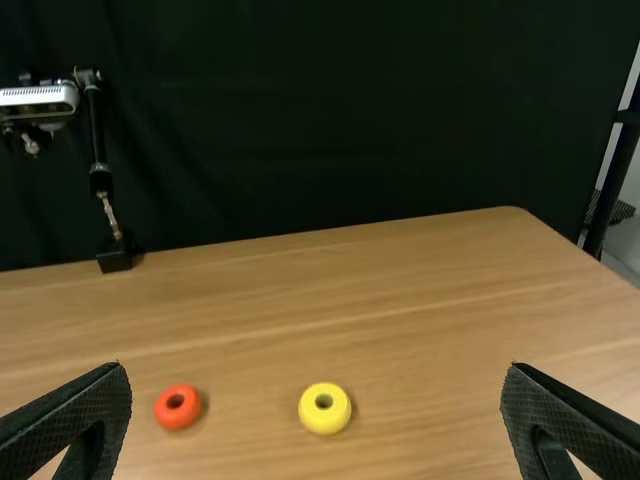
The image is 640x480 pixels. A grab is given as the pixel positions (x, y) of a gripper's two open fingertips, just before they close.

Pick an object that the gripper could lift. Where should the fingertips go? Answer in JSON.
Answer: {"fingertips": [[147, 429], [211, 395]]}

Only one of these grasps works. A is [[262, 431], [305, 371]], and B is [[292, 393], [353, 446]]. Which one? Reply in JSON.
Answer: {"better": "B", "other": "misses"}

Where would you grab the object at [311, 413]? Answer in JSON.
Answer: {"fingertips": [[288, 417], [361, 411]]}

